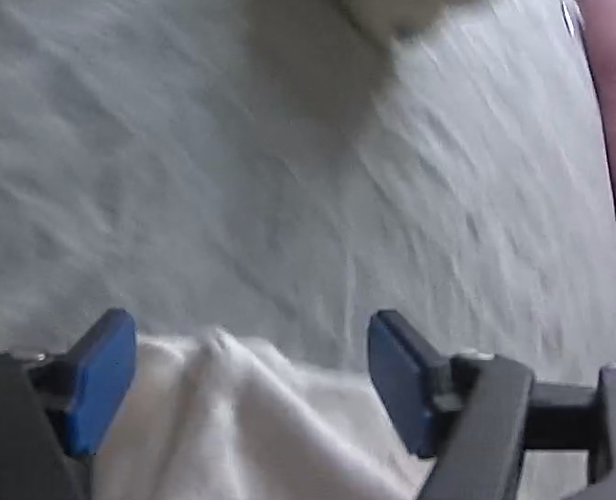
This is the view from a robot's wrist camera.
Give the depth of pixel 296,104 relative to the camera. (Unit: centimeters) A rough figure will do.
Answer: Approximately 34 centimeters.
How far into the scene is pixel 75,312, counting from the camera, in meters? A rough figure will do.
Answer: Approximately 0.20 meters.
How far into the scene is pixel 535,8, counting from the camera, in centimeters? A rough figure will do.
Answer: Approximately 96 centimeters.
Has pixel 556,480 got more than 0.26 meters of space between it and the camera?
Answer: Yes.
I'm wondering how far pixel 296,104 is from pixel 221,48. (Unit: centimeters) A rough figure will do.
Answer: Approximately 5 centimeters.
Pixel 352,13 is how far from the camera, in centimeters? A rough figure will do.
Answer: Approximately 43 centimeters.
